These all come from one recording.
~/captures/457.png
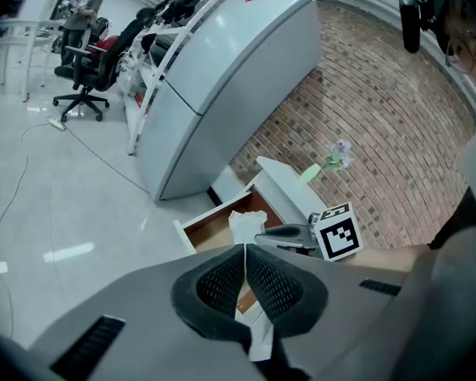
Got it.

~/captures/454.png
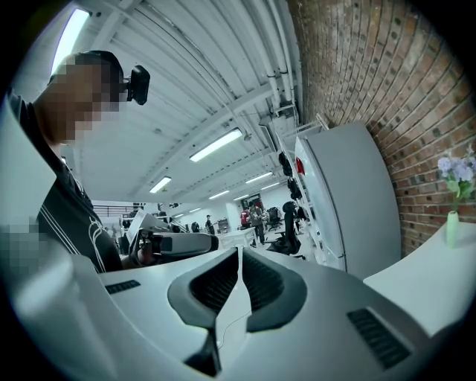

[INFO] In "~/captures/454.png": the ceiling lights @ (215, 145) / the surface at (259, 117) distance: 1.14 m
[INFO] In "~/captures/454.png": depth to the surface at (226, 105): 1.60 m
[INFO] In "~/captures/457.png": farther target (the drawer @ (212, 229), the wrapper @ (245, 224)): the drawer
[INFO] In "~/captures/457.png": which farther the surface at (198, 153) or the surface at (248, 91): the surface at (198, 153)
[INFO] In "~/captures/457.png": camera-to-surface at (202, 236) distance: 0.46 m
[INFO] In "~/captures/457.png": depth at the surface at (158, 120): 0.68 m
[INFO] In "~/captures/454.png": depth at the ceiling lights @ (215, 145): 2.16 m
